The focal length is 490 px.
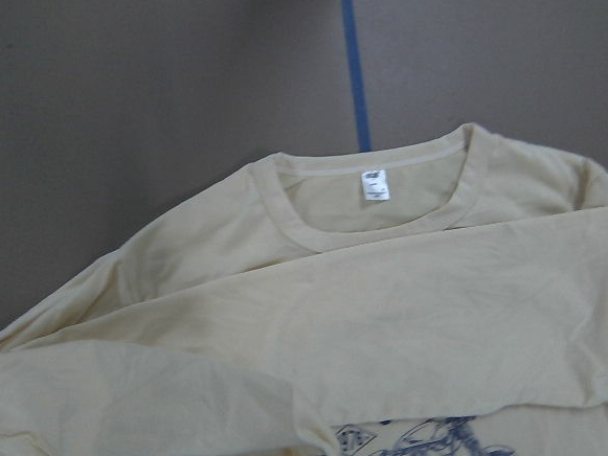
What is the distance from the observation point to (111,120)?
385 millimetres

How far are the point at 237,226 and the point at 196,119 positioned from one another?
93mm

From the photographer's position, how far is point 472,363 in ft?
1.235

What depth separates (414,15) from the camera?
415mm

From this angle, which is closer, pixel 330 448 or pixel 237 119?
pixel 330 448

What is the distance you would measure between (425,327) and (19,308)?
1.007ft

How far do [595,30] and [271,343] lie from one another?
38.7 centimetres

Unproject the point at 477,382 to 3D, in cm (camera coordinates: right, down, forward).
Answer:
(13.3, 11.8, 37.5)

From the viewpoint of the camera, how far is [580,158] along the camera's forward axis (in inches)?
16.05

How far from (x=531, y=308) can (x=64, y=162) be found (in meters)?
0.384

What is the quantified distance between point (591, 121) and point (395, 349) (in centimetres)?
25.6

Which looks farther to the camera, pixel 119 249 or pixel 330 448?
pixel 119 249

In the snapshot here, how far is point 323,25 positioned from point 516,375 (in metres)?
0.322

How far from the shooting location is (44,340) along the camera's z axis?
35.6 centimetres

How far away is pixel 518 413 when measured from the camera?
0.374 metres

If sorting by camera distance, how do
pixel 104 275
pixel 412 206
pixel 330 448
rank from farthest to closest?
pixel 412 206, pixel 104 275, pixel 330 448

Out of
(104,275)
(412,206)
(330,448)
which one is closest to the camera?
(330,448)

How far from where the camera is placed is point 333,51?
1.331ft

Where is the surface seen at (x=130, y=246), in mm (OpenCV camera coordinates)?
(-132, 14, 370)

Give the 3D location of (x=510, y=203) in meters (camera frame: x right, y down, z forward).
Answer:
(0.168, -0.020, 0.398)

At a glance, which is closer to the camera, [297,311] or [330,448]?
[330,448]

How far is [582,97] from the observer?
1.363ft

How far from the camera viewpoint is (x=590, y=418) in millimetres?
378
